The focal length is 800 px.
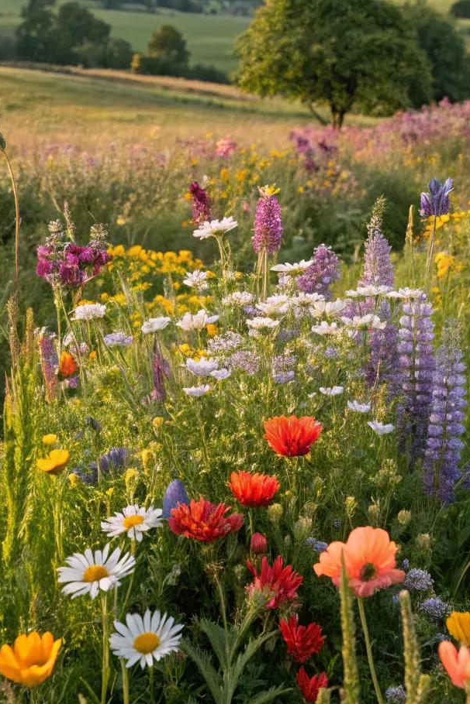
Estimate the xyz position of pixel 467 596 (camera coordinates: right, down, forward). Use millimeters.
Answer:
(759, 792, 2684)

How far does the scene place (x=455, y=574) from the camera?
2715 mm

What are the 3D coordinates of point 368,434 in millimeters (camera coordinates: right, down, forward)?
(474, 290, 2869)

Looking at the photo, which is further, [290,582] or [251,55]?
[251,55]

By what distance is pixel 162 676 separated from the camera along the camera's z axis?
2139 mm

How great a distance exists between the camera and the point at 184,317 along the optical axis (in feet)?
9.38

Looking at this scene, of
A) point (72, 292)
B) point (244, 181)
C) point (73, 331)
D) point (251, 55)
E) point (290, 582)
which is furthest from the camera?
point (251, 55)

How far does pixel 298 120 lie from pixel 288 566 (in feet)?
122

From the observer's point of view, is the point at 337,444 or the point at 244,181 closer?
the point at 337,444

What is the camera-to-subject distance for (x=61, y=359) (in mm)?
3244

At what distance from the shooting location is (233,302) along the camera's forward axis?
10.1 feet

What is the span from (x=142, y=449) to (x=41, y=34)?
67.7 m

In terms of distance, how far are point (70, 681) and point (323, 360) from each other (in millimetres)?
1330

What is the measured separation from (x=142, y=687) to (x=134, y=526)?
435 mm

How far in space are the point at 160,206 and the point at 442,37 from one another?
53141 millimetres

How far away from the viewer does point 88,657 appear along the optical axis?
2.06m

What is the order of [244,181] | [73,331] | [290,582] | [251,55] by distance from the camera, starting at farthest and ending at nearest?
1. [251,55]
2. [244,181]
3. [73,331]
4. [290,582]

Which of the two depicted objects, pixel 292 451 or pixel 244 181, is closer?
pixel 292 451

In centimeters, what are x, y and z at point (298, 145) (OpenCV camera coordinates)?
(85, -277, 1043)

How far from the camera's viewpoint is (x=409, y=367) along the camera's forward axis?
3120mm

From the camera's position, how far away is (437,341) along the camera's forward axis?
4514mm

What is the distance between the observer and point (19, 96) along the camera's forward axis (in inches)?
1176

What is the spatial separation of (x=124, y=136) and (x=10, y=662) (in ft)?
48.3
